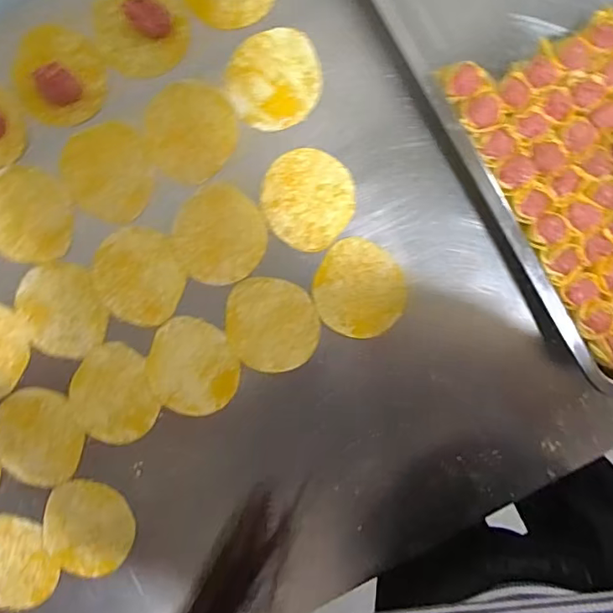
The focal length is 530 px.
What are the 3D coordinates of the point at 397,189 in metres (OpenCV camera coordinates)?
(0.082, -0.106, 0.468)

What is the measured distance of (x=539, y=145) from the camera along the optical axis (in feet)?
1.39

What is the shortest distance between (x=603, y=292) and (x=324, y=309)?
9.40 inches

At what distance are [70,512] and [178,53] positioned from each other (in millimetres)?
431

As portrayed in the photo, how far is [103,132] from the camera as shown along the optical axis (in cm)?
47.0

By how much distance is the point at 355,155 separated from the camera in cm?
46.6

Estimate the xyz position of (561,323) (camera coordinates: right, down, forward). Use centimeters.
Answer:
(20.9, 1.3, 42.8)

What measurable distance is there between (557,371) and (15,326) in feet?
1.62

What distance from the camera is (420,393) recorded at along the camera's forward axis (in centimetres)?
49.8

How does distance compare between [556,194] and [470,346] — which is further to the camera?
[470,346]

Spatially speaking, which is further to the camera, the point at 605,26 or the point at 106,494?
the point at 106,494

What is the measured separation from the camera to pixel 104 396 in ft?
1.65

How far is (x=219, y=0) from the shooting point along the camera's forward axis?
0.45m

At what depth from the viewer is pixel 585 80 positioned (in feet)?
1.36

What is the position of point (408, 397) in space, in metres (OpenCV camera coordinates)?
(0.096, 0.083, 0.498)

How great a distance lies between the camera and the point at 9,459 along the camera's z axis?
0.52 meters

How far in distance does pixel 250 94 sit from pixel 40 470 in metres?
0.39

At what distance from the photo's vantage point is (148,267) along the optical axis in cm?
48.6

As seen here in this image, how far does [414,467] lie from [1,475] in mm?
382

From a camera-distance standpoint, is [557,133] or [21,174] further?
[21,174]

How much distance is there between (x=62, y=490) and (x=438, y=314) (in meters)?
0.38
